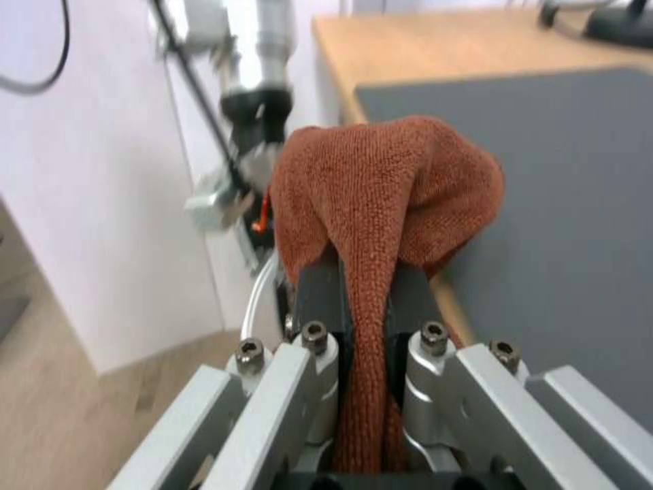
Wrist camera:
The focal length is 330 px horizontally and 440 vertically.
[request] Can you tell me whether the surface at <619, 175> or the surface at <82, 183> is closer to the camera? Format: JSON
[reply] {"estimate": "surface at <619, 175>"}
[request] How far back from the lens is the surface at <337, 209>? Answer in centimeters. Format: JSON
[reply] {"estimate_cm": 12.5}
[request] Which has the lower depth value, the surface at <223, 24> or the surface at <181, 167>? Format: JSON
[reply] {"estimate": "surface at <223, 24>"}
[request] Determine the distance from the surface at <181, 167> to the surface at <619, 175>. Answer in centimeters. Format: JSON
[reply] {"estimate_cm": 93.1}
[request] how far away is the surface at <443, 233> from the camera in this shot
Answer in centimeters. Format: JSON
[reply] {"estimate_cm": 14.5}
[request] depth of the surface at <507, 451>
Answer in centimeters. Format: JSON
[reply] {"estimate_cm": 6.3}
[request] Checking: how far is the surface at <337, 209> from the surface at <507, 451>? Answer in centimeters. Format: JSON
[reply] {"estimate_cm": 8.0}
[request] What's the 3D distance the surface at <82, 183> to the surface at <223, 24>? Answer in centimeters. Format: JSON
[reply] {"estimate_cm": 82.9}
